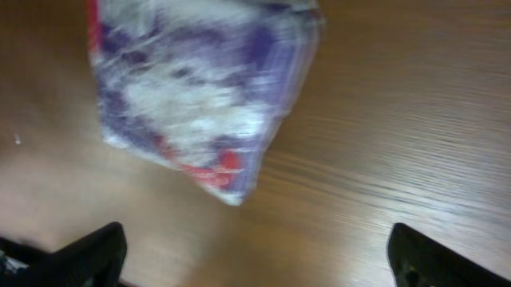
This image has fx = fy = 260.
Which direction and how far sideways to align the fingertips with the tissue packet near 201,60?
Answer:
My estimate is 1.0 inches to the left.
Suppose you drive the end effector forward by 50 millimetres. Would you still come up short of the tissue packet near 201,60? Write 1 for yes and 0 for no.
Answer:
1
